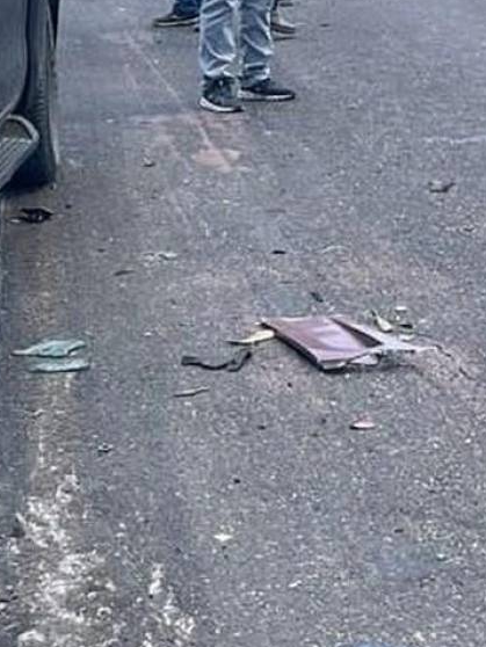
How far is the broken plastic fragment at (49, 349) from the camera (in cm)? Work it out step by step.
Opposite edges: (13, 350), (85, 348)
Physical size ~ 22.2 cm
Size in pixels = sqrt((85 - 13)**2 + (350 - 348)**2) = 72 px
Focal length ~ 1900 px
Distance from the camera = focal length * physical size / size in pixels = 1900 * 22.2 / 72 = 585.8 cm
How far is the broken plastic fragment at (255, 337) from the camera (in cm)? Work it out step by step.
Opposite edges: (235, 345), (272, 329)
Physical size ~ 12.5 cm
Size in pixels = sqrt((272 - 235)**2 + (345 - 329)**2) = 40 px
Distance from the camera = focal length * physical size / size in pixels = 1900 * 12.5 / 40 = 593.8 cm
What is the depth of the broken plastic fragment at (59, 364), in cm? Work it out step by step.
Opposite edges: (29, 367), (89, 364)
Physical size ~ 18.2 cm
Size in pixels = sqrt((89 - 29)**2 + (367 - 364)**2) = 60 px
Distance from the camera = focal length * physical size / size in pixels = 1900 * 18.2 / 60 = 576.3 cm
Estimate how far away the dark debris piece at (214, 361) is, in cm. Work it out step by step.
Opposite edges: (180, 361), (252, 357)
Physical size ~ 21.6 cm
Size in pixels = sqrt((252 - 180)**2 + (361 - 357)**2) = 72 px
Distance from the camera = focal length * physical size / size in pixels = 1900 * 21.6 / 72 = 570.0 cm
